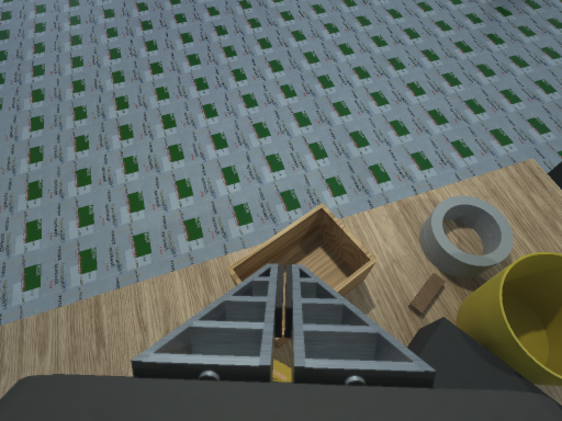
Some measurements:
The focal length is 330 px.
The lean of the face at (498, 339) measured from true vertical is 4 deg.
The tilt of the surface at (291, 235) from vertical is 1 deg.
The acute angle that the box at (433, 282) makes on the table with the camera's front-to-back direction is 45 deg.
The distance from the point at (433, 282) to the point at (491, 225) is 4.6 in.
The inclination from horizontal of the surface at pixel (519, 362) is 86 deg.
